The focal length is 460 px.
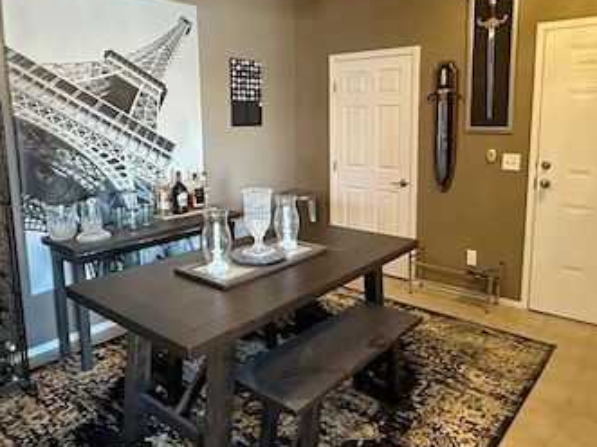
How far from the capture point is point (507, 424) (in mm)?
2269

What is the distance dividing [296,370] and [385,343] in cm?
47

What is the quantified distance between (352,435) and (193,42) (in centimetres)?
283

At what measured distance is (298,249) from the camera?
2.33 meters

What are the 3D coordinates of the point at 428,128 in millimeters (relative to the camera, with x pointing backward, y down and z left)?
(-3655, -787, -1057)

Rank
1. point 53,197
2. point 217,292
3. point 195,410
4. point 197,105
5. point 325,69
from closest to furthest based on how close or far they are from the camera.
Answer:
point 217,292, point 195,410, point 53,197, point 197,105, point 325,69

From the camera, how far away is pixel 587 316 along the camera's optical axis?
3226 mm

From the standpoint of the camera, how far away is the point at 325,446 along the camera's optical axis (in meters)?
2.15

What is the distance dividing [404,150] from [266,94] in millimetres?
1345

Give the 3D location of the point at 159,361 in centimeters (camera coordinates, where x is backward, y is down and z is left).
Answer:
(-264, 73, 75)

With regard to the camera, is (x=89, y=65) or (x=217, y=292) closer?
(x=217, y=292)

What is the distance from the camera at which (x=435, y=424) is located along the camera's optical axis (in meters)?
2.28

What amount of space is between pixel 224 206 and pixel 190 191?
56 centimetres

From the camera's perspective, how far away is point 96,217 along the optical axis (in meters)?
2.86

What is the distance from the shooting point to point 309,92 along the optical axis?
171 inches

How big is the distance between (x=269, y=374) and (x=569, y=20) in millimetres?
2872

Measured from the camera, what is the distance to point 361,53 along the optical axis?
389 cm

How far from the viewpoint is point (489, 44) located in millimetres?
3217

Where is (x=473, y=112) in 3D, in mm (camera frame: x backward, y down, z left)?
(-3401, -860, -1332)

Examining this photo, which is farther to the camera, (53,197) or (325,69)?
(325,69)

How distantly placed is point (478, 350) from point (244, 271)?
170 cm

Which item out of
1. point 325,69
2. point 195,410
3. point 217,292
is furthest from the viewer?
point 325,69

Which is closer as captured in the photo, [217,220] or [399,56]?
[217,220]
